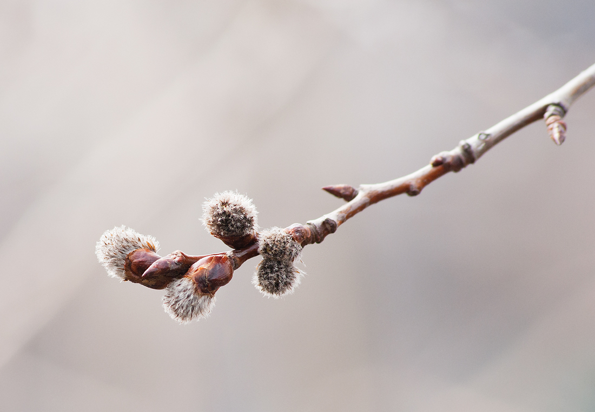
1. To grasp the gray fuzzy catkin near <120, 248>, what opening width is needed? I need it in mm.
About 9mm.
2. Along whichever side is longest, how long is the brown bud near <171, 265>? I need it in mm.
About 11mm.
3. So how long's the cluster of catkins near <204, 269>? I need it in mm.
About 35mm.
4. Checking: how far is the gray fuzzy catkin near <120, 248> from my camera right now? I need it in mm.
About 86mm.
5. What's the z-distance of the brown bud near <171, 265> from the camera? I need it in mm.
About 85mm.
